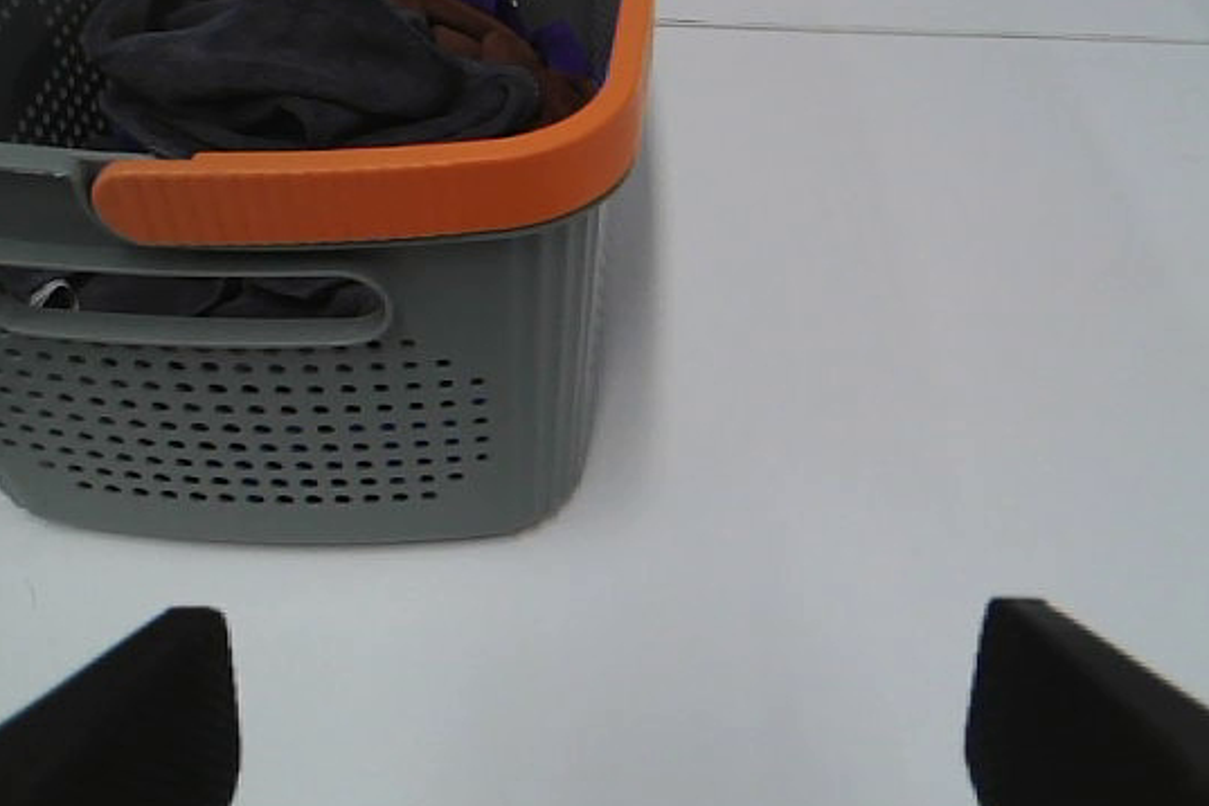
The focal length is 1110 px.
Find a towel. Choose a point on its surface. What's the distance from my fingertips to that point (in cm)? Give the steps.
Where the fingertips would meet: at (600, 681), depth ≈ 12.1 cm
Towel: at (280, 57), depth ≈ 45.4 cm
Ahead = object depth − fingertip depth = 45.4 − 12.1 = 33.3 cm
Right of the fingertips ≈ -13.0 cm
Down from the fingertips ≈ -16.7 cm
Total distance = √(ahead² + right² + down²) = √(33.3² + (-13.0)² + (-16.7)²) = 39.5 cm
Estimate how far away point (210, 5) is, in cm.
50.1
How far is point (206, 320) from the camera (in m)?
0.33
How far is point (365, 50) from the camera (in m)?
0.46
